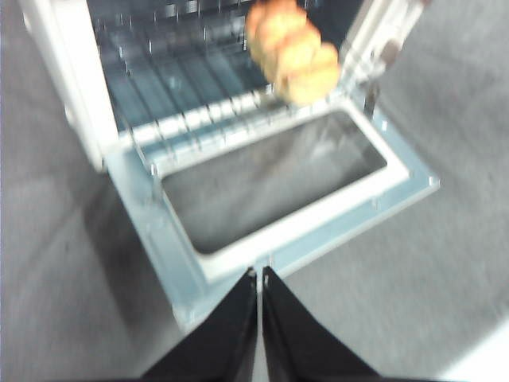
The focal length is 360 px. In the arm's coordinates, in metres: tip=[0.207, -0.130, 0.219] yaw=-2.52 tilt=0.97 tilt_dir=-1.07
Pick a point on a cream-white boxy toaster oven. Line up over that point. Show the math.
Cream-white boxy toaster oven: at (234, 178)
Going straight down, the gripper lands at: (222, 361)
Gap right in the picture ≈ 0.003 m
Gap up in the picture ≈ 0.174 m
Picture right, in the arm's axes = (cos(yaw), sin(yaw)) = (cos(-2.52), sin(-2.52)) = (-0.813, -0.582)
Picture up, in the arm's axes = (-sin(yaw), cos(yaw)) = (0.582, -0.813)
Move = gap right × picture right + gap up × picture up = 0.003 × (-0.813, -0.582) + 0.174 × (0.582, -0.813) = (0.099, -0.143) m
Target = tip + move = (0.207, -0.130) + (0.099, -0.143) = (0.306, -0.273) m
Distance to move = √(0.099² + (-0.143)²) = 0.174 m
Lined up before the move (within 0.02 m)? 0.174 ≥ 0.02, so no
